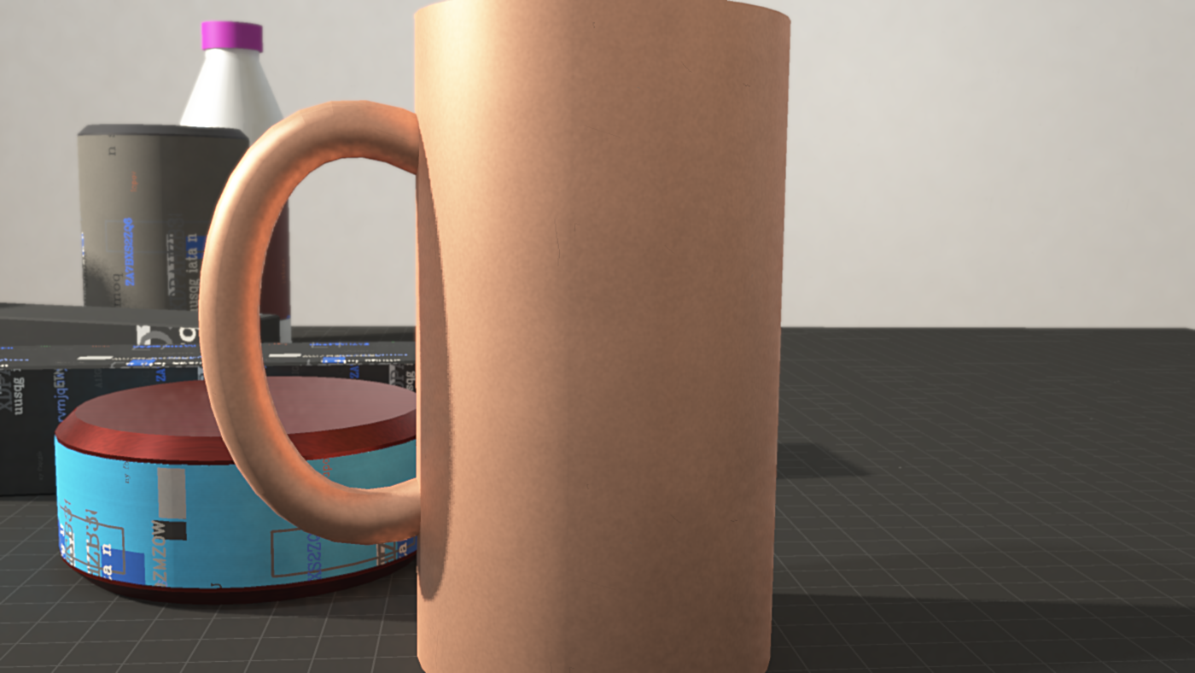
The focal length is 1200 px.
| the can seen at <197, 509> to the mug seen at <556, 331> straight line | 9.6cm. |
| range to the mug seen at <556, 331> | 18.7cm. |
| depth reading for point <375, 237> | 301.4cm. |
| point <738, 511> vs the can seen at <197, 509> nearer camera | Point <738, 511>. |
